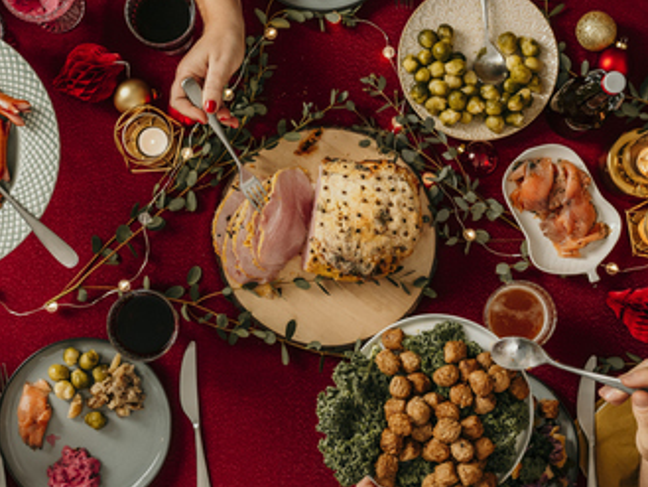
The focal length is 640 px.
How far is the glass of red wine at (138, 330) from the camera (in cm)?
216.2
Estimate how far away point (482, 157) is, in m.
2.33
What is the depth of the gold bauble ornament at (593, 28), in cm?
237.1
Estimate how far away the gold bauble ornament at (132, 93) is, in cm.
233.0
